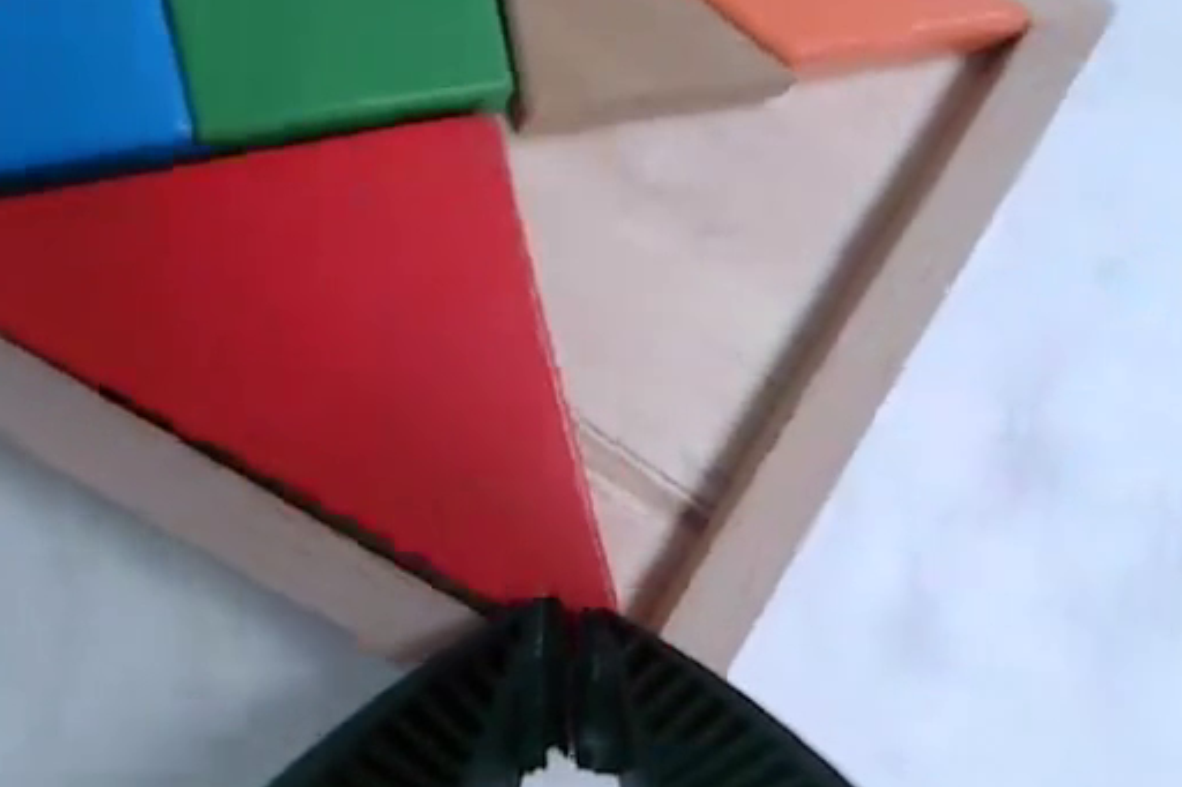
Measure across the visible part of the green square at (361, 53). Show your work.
True size ≈ 4.0 cm
Endpoints: (181, 53), (506, 53)
Size in pixels = 506 - 181 = 325 px
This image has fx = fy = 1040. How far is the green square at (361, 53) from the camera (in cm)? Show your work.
Distance from the camera = focal length × true size / size in pixels = 1040 × 4.0 / 325 = 12.8 cm
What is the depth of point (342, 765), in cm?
10.1
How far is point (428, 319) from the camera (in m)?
0.13
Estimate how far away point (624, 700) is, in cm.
11.3
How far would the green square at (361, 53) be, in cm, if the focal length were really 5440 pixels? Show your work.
Distance from the camera = focal length × true size / size in pixels = 5440 × 4.0 / 325 = 67.0 cm
